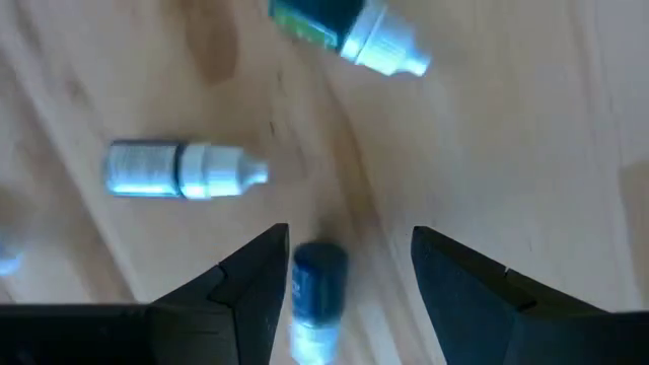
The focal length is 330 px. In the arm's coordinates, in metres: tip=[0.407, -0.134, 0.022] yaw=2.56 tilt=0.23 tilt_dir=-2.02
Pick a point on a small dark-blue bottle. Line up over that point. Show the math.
Small dark-blue bottle: at (318, 284)
Going straight down, the gripper lands at: (355, 233)
Gap right in the picture: about -0.012 m
Gap up in the picture: about -0.014 m
Picture right, in the arm's axes = (cos(yaw), sin(yaw)) = (cos(2.56), sin(2.56)) = (-0.836, 0.549)
Picture up, in the arm's axes = (-sin(yaw), cos(yaw)) = (-0.549, -0.836)
Move = gap right * picture right + gap up * picture up = -0.012 * (-0.836, 0.549) + (-0.014) * (-0.549, -0.836) = (0.018, 0.005) m
Goal = tip + move = (0.407, -0.134) + (0.018, 0.005) = (0.425, -0.129) m
Distance to move = sqrt(0.018^2 + 0.005^2) = 0.019 m
Lined up before the move (within 0.02 m)? 0.019 < 0.02, so yes
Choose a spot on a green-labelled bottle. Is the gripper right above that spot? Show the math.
Green-labelled bottle: at (349, 28)
Going straight down, the gripper lands at: (355, 233)
Gap right in the picture: about -0.003 m
Gap up in the picture: about 0.065 m
Picture right, in the arm's axes = (cos(yaw), sin(yaw)) = (cos(2.56), sin(2.56)) = (-0.836, 0.549)
Picture up, in the arm's axes = (-sin(yaw), cos(yaw)) = (-0.549, -0.836)
Move = gap right * picture right + gap up * picture up = -0.003 * (-0.836, 0.549) + 0.065 * (-0.549, -0.836) = (-0.033, -0.056) m
Goal = tip + move = (0.407, -0.134) + (-0.033, -0.056) = (0.374, -0.190) m
Distance to move = sqrt((-0.033)^2 + (-0.056)^2) = 0.065 m
Lined up (within 0.02 m)? 0.065 >= 0.02, so no
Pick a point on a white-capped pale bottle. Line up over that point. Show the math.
White-capped pale bottle: at (183, 169)
Going straight down, the gripper lands at: (355, 233)
Gap right in the picture: about -0.053 m
Gap up in the picture: about 0.024 m
Picture right, in the arm's axes = (cos(yaw), sin(yaw)) = (cos(2.56), sin(2.56)) = (-0.836, 0.549)
Picture up, in the arm's axes = (-sin(yaw), cos(yaw)) = (-0.549, -0.836)
Move = gap right * picture right + gap up * picture up = -0.053 * (-0.836, 0.549) + 0.024 * (-0.549, -0.836) = (0.031, -0.049) m
Goal = tip + move = (0.407, -0.134) + (0.031, -0.049) = (0.438, -0.183) m
Distance to move = sqrt(0.031^2 + (-0.049)^2) = 0.058 m
Lined up before the move (within 0.02 m)? 0.058 >= 0.02, so no
